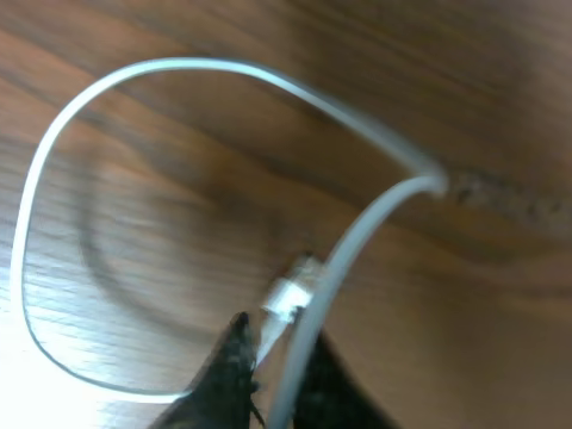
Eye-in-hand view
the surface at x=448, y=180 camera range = 17.8 centimetres
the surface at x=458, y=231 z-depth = 18.2 centimetres
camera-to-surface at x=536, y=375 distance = 20.5 centimetres
